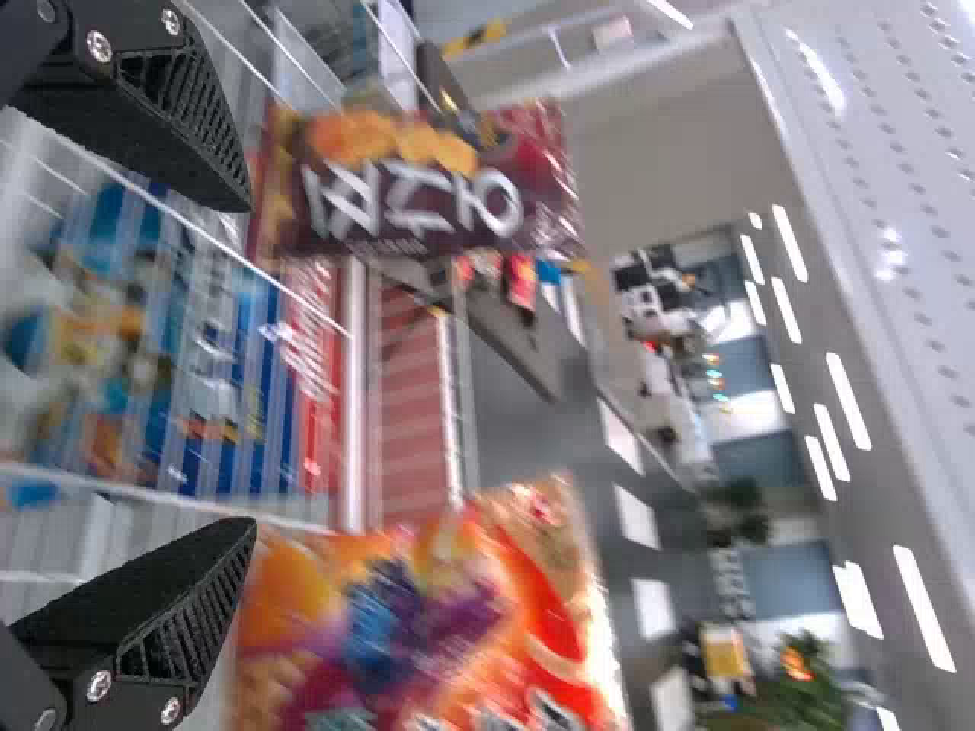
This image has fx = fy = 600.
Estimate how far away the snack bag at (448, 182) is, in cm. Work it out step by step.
True span: about 23.7 cm
Edge pixels: (262, 187), (573, 180)
Span in pixels = sqrt((573 - 262)^2 + (187 - 180)^2) = 311 px
Depth = focal length * true span / span in pixels = 600 * 23.7 / 311 = 45.7 cm
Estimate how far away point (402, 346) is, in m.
0.482
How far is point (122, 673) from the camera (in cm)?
9.8
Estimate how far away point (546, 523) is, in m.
0.338
